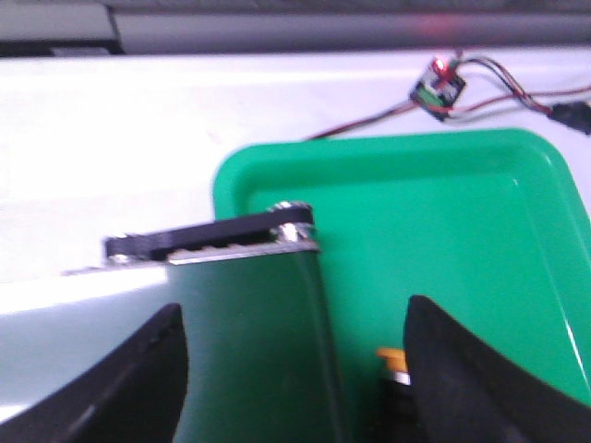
Q1. Work out how far point (240, 279) is from the camera's viewpoint.
A1. About 231 millimeters

Q2. Compute the depth of point (476, 301) in camera coordinates.
A2. About 319 millimeters

Q3. Estimate the camera's range to point (157, 185).
A3. About 313 millimeters

Q4. What's the distance to point (436, 336) from the camera position?
A4. About 92 millimeters

